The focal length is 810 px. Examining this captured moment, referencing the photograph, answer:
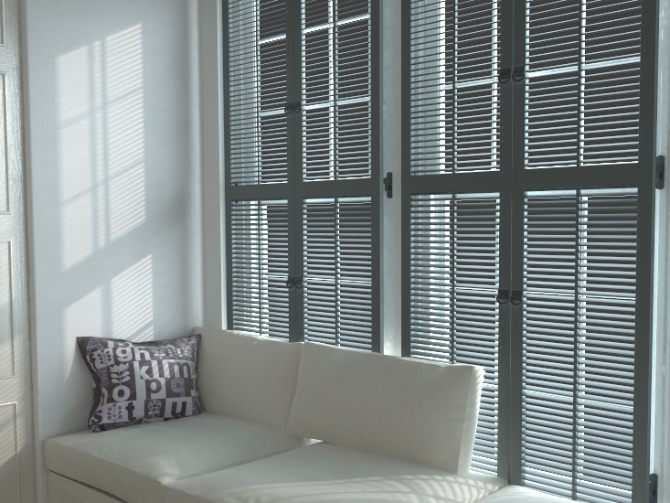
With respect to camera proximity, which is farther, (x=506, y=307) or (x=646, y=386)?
(x=506, y=307)

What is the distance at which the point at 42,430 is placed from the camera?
9.99 feet

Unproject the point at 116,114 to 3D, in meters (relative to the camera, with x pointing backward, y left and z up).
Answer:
(-3.25, 0.88, 0.55)

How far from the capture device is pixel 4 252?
9.73ft

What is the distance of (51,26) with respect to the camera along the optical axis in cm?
305

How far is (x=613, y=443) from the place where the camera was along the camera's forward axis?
2.29m

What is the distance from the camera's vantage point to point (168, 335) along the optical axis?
11.3 feet

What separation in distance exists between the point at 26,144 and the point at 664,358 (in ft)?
7.53

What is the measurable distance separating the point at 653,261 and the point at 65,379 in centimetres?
216

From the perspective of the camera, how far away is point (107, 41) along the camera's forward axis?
3220 mm

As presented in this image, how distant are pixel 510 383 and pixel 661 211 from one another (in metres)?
0.68

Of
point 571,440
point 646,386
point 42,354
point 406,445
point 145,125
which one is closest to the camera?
point 646,386

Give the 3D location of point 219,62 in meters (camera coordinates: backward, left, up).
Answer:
(-3.49, 0.49, 0.81)

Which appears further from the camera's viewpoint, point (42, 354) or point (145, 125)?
point (145, 125)

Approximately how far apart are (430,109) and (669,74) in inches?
29.9

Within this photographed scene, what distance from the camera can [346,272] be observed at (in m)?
2.98

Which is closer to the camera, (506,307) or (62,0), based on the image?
(506,307)

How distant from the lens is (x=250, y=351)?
10.6 ft

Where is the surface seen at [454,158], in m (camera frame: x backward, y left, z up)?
(-2.63, -0.39, 0.30)

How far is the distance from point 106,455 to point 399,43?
175 cm

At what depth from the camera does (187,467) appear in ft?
8.62

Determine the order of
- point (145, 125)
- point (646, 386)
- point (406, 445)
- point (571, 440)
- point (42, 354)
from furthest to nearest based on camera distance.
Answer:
point (145, 125), point (42, 354), point (406, 445), point (571, 440), point (646, 386)

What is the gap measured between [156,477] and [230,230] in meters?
1.19
